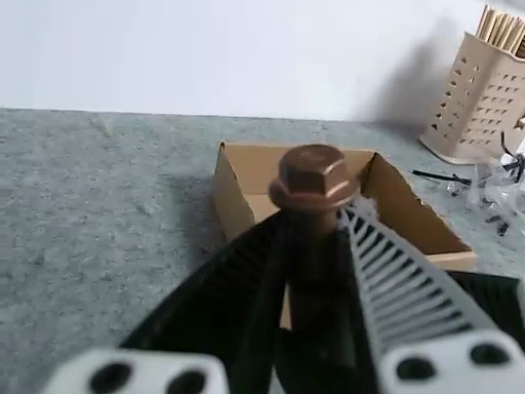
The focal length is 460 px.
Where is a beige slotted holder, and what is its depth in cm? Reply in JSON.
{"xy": [492, 90], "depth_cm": 67.1}
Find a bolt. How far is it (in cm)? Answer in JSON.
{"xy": [313, 176], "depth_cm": 11.0}
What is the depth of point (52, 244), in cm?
34.8
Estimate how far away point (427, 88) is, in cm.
75.6
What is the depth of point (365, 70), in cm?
68.6
